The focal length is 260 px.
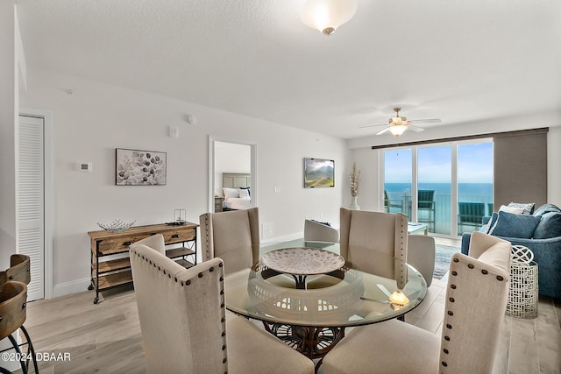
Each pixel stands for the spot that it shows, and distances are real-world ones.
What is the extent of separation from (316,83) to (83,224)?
310 centimetres

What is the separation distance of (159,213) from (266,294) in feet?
8.12

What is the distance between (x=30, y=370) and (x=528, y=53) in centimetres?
460

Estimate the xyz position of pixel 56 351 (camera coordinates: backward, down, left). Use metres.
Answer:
(-1.87, 1.20, 1.64)

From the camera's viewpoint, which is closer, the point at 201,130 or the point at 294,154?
the point at 201,130

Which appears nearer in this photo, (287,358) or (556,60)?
(287,358)

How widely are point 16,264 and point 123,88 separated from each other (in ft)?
7.76

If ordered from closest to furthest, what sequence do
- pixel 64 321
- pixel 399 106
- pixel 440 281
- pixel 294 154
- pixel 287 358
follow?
1. pixel 287 358
2. pixel 64 321
3. pixel 440 281
4. pixel 399 106
5. pixel 294 154

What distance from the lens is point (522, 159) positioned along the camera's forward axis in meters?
4.43

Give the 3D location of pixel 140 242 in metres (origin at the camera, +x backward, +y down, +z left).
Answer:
(-1.19, 0.26, 0.65)

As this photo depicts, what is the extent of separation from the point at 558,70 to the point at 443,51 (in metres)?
1.47

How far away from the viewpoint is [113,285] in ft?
8.75

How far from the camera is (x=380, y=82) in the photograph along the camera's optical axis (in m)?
2.96

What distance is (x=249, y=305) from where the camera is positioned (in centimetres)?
137

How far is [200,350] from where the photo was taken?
2.73 ft

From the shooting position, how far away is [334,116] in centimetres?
442

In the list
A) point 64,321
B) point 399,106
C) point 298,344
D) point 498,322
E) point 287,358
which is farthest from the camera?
point 399,106

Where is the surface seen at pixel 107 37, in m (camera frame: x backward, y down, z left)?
(-2.05, -1.21, 1.39)

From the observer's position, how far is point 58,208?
272 cm

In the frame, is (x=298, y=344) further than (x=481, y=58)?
No

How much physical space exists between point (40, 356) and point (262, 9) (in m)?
2.88

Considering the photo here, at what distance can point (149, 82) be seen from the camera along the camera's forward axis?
9.78ft

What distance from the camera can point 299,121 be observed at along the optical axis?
4.81m
